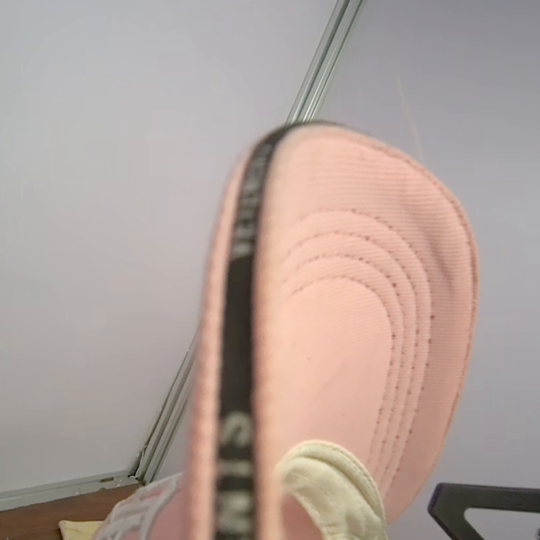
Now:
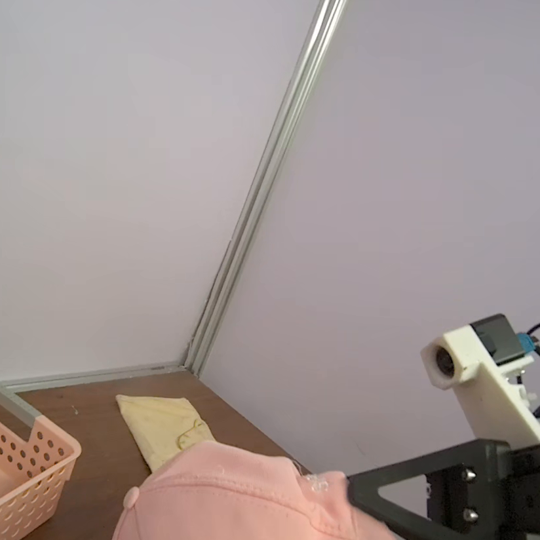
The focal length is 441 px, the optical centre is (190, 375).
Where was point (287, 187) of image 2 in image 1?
hidden
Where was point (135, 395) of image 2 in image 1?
[81, 520]
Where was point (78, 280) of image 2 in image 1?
[24, 392]
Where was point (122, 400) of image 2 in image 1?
[66, 526]
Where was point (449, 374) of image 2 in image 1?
moved
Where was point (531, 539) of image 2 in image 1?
moved
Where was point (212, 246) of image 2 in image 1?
[170, 353]
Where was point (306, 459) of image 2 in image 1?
out of view
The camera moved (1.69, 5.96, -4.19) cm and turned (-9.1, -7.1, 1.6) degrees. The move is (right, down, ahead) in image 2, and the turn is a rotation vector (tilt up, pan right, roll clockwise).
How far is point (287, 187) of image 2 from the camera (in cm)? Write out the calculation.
Same point in image 1: hidden, so can't triangulate
Estimated depth: about 75.2 cm
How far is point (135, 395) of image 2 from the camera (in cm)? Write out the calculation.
Same point in image 1: (81, 520)
Lens distortion: small, but non-square pixels can throw off triangulation
Estimated depth: about 72.0 cm
